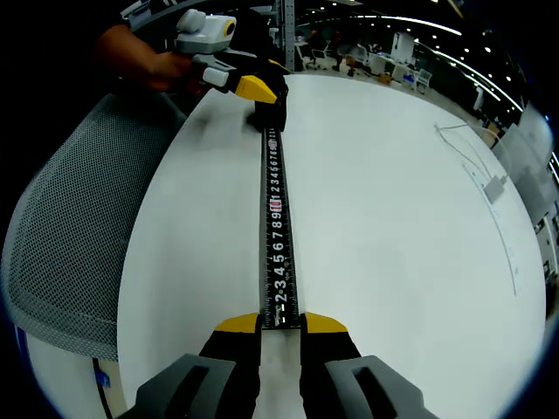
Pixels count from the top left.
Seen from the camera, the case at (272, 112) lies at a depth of 0.22 m.
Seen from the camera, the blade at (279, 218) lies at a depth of 0.15 m.
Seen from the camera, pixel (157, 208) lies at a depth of 0.17 m.
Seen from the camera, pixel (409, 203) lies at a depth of 0.18 m.
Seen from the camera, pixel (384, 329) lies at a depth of 0.11 m.
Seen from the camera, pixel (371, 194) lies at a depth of 0.18 m.
